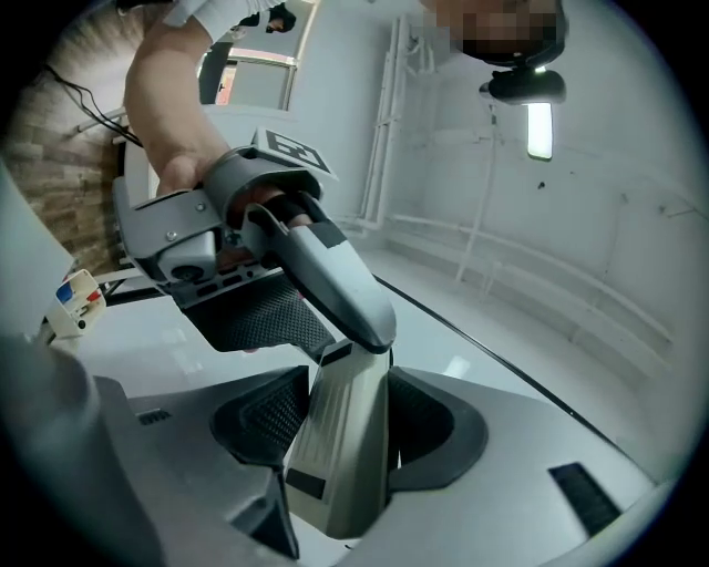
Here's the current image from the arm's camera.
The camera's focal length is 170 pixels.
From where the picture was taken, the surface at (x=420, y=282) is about 1633mm away.
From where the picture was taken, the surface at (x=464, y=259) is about 1346mm away.
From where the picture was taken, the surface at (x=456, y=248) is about 1735mm away.
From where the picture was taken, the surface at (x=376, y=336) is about 101mm away.
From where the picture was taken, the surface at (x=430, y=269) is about 2081mm away.
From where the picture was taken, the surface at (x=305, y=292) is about 103mm away.
